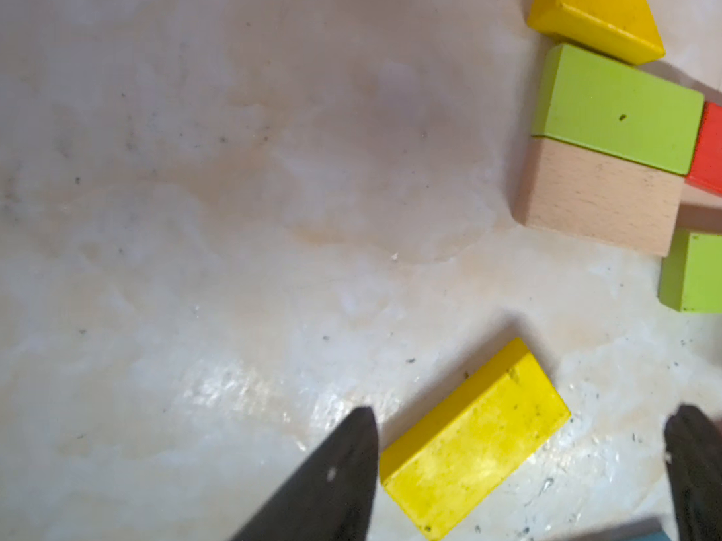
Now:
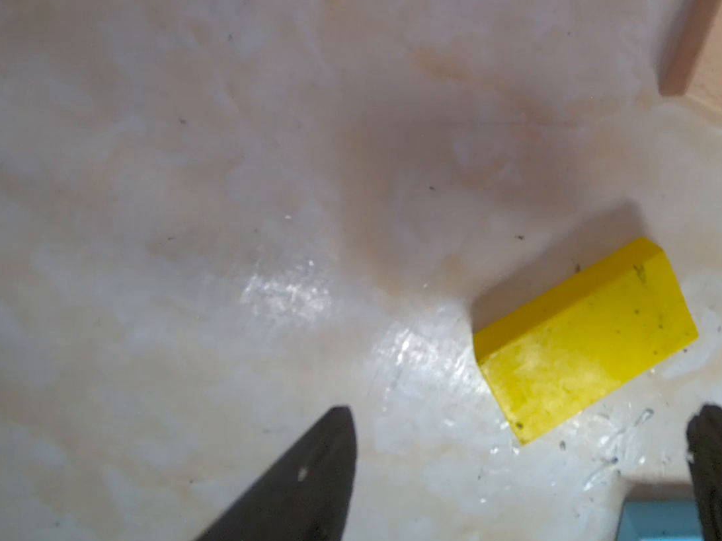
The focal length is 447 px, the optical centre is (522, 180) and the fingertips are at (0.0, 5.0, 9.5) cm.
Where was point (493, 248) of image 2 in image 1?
[388, 375]
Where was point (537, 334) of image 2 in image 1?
[431, 447]
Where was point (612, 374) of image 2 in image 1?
[503, 464]
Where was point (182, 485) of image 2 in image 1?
out of view
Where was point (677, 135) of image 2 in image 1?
[533, 247]
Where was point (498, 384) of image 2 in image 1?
[403, 498]
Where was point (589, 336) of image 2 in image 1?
[478, 438]
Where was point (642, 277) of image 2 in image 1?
[515, 378]
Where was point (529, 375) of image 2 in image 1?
[430, 483]
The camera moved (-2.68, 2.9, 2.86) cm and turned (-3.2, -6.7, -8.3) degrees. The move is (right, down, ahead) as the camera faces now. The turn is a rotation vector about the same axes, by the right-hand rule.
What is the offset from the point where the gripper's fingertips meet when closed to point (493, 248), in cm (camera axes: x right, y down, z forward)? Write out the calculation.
Match in image 1: (388, 375)
Lens distortion: small, but non-square pixels can throw off triangulation
Depth ≈ 13.2 cm
Right of the camera = (x - centre x) · depth / focal length = (493 - 522) · 13.2 / 447 = -0.9 cm
Down from the camera = (y - centre y) · depth / focal length = (248 - 180) · 13.2 / 447 = 2.0 cm
Offset = (right, down, depth) - fingertips = (-0.9, 2.0, 13.2) - (0.0, 5.0, 9.5) = (-0.9, -3.0, 3.7) cm
Between the fingers? no
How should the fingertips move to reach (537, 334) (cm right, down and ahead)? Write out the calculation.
Match in image 1: (431, 447)
Lens distortion: small
Without the rotation = (431, 447) rotated by (3.2, 6.7, 8.3) degrees = (452, 398)
Disparity in x = 452 - 537 = -85 px
Pixels from centre = 452 - 522 = -70 px
Depth = (focal length · move right - pixels from centre · move ahead) / disparity = (447 · (-2.68) - (-70) · 2.86) / (-85) = (-1197.96 - (-200.2)) / (-85) = -997.76 / (-85) = 11.7 cm
Right of the camera ≈ 0.4 cm
Down from the camera ≈ 3.8 cm
Offset = (right, down, depth) - fingertips = (0.4, 3.8, 11.7) - (0.0, 5.0, 9.5) = (0.4, -1.2, 2.2) cm
Between the fingers? no
